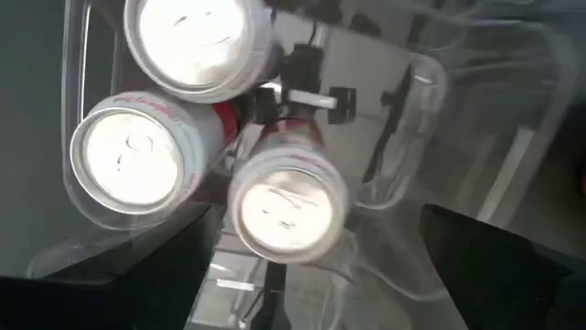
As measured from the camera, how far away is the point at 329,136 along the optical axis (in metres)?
0.260

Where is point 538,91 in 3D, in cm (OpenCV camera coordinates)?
(20.7, -6.5, 24.9)

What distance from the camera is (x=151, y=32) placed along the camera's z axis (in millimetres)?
121

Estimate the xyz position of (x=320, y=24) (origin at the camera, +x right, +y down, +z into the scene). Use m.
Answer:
(0.020, -0.113, 0.233)

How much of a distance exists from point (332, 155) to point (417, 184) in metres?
0.085

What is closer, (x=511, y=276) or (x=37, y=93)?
(x=511, y=276)

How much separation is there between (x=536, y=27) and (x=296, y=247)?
0.259 metres

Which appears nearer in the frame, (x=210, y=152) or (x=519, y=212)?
(x=210, y=152)

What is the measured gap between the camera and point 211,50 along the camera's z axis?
0.124 m

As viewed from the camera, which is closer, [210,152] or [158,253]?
[158,253]

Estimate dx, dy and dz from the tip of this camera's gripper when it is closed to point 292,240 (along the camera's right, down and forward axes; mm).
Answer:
(-12, 17, 36)

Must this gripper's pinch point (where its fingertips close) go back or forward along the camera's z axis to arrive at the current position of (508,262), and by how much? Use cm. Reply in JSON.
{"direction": "back", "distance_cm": 4.0}

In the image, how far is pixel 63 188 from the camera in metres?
0.275

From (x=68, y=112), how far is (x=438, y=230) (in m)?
0.298

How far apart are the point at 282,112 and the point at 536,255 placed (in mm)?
209

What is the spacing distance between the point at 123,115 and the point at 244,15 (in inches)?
2.70

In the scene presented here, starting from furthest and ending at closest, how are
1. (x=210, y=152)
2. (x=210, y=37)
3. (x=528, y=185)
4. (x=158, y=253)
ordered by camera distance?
(x=528, y=185) → (x=210, y=152) → (x=210, y=37) → (x=158, y=253)

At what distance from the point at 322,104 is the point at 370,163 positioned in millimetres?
68

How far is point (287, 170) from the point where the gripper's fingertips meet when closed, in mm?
35

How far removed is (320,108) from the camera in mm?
253

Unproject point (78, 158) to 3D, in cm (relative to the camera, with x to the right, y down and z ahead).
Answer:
(-10.0, -0.4, 13.4)

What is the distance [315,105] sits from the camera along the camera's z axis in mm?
253

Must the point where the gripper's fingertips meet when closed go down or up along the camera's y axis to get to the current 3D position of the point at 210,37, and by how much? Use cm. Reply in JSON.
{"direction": "up", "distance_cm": 7.3}

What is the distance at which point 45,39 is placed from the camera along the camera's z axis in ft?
0.778

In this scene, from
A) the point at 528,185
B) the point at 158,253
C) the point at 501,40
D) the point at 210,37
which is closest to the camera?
the point at 158,253

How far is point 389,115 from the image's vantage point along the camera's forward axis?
10.03 inches

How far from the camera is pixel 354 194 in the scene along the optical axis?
277 mm
